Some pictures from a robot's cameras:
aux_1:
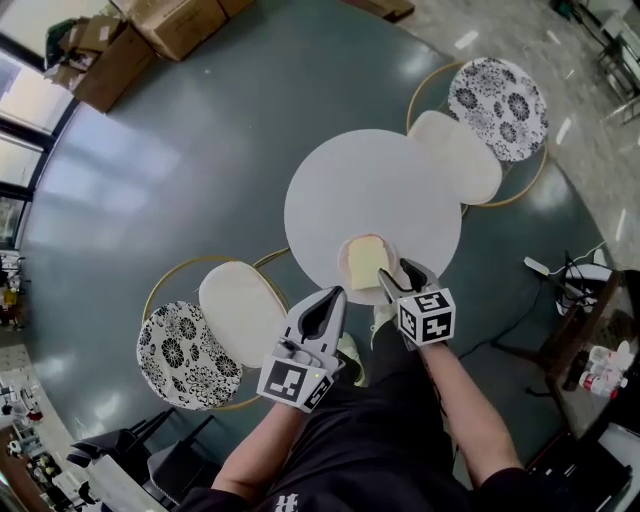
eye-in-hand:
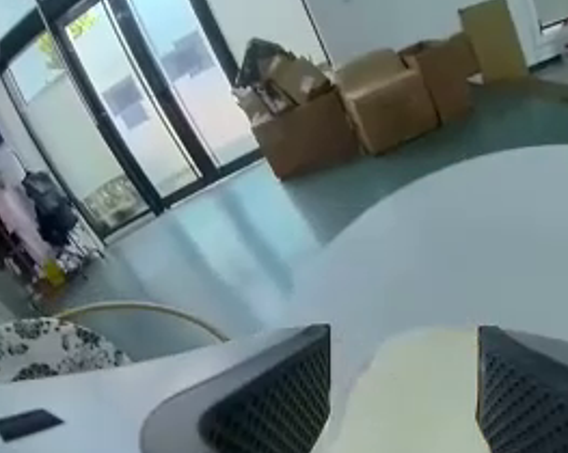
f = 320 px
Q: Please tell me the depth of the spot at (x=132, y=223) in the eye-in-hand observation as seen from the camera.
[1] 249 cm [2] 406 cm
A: 2
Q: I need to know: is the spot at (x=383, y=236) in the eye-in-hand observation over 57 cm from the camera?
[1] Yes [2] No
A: 2
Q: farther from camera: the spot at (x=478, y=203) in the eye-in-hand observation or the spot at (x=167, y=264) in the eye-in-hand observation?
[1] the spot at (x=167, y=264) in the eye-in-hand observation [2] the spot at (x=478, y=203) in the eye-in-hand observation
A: 1
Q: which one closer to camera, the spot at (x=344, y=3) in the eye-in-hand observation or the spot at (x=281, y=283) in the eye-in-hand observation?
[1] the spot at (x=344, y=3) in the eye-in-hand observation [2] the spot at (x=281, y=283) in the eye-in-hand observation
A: 2
